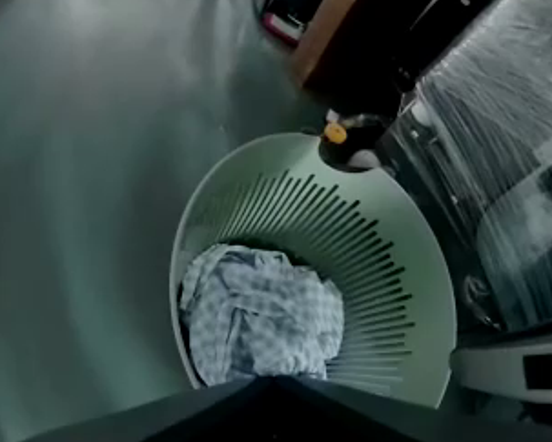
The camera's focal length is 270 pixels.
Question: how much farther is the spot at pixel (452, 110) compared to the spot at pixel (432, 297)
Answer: 0.158 m

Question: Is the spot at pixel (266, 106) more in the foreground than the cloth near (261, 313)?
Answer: No

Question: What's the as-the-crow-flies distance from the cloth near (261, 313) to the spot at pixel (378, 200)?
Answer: 0.227 m

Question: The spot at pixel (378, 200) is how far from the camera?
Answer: 0.379 m

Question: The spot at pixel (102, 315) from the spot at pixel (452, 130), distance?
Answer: 0.727 m

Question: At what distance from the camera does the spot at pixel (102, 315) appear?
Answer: 0.394 m

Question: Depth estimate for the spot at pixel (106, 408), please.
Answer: 0.329 m

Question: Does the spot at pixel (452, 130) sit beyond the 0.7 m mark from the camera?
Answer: No

